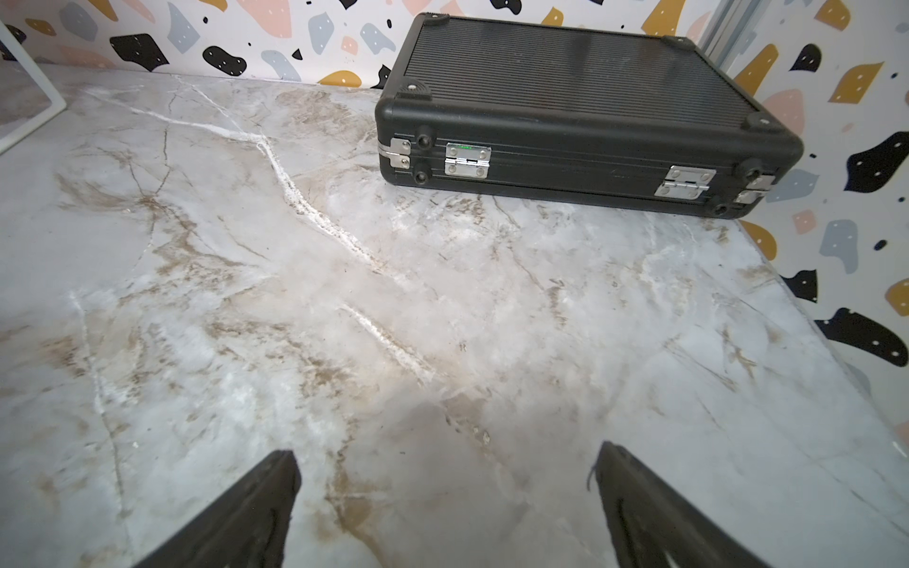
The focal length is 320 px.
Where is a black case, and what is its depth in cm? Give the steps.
Position in the image: (581, 113)
Endpoints: (381, 94), (799, 138)
Apparent span = √((799 − 381)² + (138 − 94)²) = 420 px
Actual span ≈ 28.5 cm
Distance from the camera = focal length × actual span / apparent span = 320 × 28.5 / 420 = 21.7 cm
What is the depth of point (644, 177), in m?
0.229
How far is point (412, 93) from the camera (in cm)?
21.9
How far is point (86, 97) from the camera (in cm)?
31.6
